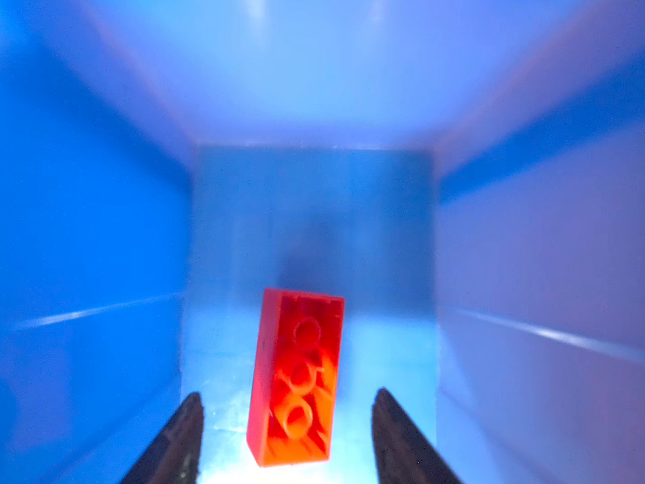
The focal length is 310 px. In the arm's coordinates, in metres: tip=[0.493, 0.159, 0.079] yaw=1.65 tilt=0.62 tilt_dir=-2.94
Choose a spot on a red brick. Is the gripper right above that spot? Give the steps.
Red brick: at (294, 378)
Spot straight below the gripper: (285, 386)
Offset right in the picture ≈ 0.003 m
Offset up in the picture ≈ 0.002 m
Picture right, in the arm's axes = (cos(yaw), sin(yaw)) = (cos(1.65), sin(1.65)) = (-0.079, 0.997)
Picture up, in the arm's axes = (-sin(yaw), cos(yaw)) = (-0.997, -0.079)
Move = offset right * picture right + offset up * picture up = 0.003 * (-0.079, 0.997) + 0.002 * (-0.997, -0.079) = (-0.002, 0.003) m
Goal = tip + move = (0.493, 0.159) + (-0.002, 0.003) = (0.491, 0.162) m
Distance to move = sqrt((-0.002)^2 + 0.003^2) = 0.004 m
Lined up (within 0.02 m)? 0.004 < 0.02, so yes
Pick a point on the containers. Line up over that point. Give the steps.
Containers: at (42, 209)
Spot straight below the gripper: (285, 386)
Offset right in the picture ≈ -0.059 m
Offset up in the picture ≈ 0.054 m
Picture right, in the arm's axes = (cos(yaw), sin(yaw)) = (cos(1.65), sin(1.65)) = (-0.079, 0.997)
Picture up, in the arm's axes = (-sin(yaw), cos(yaw)) = (-0.997, -0.079)
Move = offset right * picture right + offset up * picture up = -0.059 * (-0.079, 0.997) + 0.054 * (-0.997, -0.079) = (-0.049, -0.063) m
Goal = tip + move = (0.493, 0.159) + (-0.049, -0.063) = (0.444, 0.096) m
Distance to move = sqrt((-0.049)^2 + (-0.063)^2) = 0.080 m
Lined up before moving (within 0.02 m)? 0.080 >= 0.02, so no
